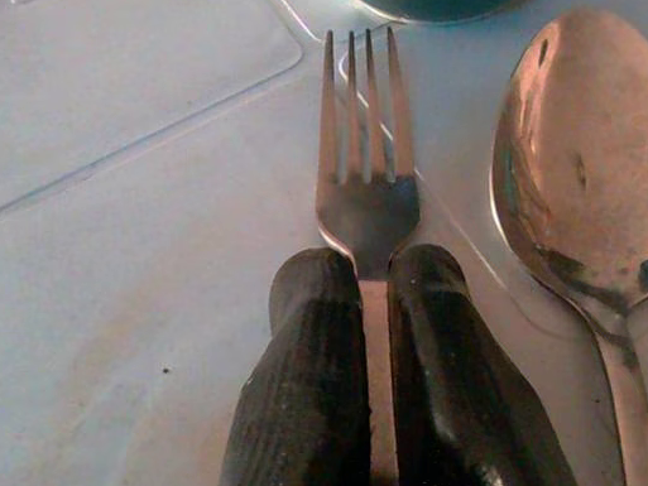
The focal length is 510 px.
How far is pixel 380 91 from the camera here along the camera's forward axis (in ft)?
0.435

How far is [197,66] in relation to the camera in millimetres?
151

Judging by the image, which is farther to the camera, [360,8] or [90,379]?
[360,8]

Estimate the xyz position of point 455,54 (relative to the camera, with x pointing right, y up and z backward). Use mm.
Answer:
(35, 51, -138)

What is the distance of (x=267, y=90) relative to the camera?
0.458ft

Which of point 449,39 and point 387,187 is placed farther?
point 449,39

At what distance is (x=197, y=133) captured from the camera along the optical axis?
13.4 cm

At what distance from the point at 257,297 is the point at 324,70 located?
0.232 ft

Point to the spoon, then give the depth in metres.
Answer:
[594, 189], 0.101 metres

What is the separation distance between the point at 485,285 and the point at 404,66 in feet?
0.222

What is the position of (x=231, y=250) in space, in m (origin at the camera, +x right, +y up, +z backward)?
(-0.020, -0.002, -0.111)

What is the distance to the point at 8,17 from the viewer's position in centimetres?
18.2

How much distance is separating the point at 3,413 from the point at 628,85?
141 mm

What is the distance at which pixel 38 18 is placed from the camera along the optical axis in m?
0.179

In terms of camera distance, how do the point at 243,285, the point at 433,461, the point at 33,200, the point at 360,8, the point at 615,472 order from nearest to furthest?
the point at 433,461 < the point at 615,472 < the point at 243,285 < the point at 33,200 < the point at 360,8

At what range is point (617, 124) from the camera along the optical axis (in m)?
0.104

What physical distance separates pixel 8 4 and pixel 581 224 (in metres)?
0.205

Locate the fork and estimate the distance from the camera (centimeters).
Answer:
(365, 176), 11.7 centimeters

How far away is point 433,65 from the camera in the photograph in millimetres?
136
